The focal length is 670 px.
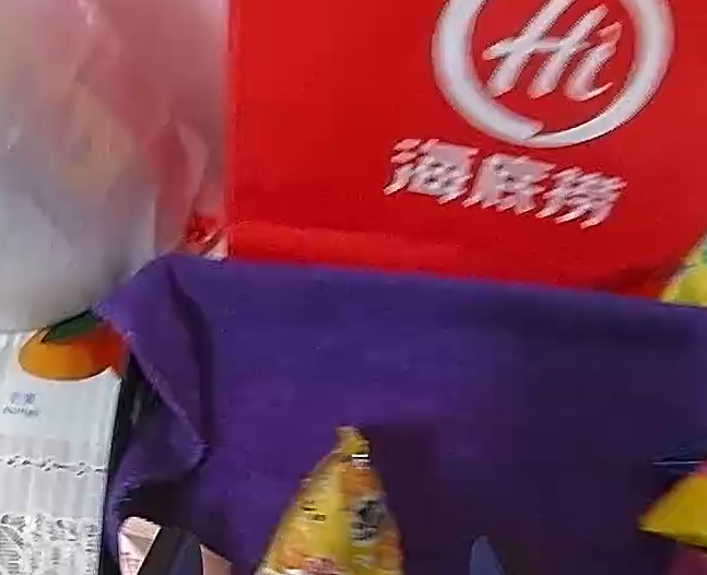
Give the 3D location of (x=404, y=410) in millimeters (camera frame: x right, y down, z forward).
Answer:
(22, 53, 288)

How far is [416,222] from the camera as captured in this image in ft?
0.93

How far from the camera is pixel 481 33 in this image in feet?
0.71

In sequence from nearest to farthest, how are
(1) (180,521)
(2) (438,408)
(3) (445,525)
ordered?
(1) (180,521) → (3) (445,525) → (2) (438,408)

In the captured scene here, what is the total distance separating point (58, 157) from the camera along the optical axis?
8.83 inches

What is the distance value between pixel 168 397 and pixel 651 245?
0.728 ft

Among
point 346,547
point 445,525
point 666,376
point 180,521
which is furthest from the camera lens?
point 666,376

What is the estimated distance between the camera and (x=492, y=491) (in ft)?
0.88

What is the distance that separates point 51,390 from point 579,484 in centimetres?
23.5

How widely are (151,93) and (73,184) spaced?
6.6 centimetres

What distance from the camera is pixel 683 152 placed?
0.25 m

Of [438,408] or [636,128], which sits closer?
[636,128]

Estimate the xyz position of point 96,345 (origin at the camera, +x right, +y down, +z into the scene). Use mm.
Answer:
(-115, 24, 286)

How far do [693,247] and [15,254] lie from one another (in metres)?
0.30

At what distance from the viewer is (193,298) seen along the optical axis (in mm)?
284

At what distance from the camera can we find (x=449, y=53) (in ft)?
0.73

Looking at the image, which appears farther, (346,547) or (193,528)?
(193,528)

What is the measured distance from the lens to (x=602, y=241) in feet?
0.95

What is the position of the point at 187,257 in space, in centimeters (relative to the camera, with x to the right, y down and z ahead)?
(-7.0, -1.4, 28.0)

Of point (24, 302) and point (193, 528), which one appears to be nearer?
point (193, 528)

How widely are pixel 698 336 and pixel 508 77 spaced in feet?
0.61

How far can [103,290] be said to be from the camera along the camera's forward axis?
0.928 ft

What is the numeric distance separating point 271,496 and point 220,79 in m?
0.20
